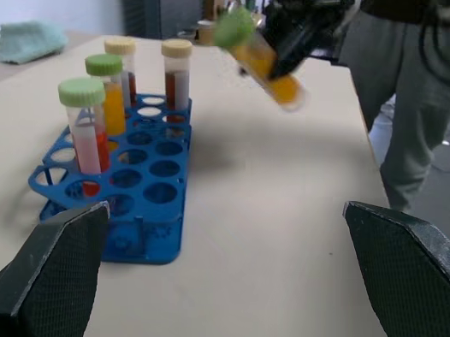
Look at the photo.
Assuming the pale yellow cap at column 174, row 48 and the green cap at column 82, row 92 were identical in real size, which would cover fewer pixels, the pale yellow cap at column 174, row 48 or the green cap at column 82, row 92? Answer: the pale yellow cap
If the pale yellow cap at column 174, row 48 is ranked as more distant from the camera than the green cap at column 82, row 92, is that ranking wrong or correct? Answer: correct
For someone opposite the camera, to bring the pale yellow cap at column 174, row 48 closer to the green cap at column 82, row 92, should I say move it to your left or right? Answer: right
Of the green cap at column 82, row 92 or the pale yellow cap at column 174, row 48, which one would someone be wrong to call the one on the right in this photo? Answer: the green cap
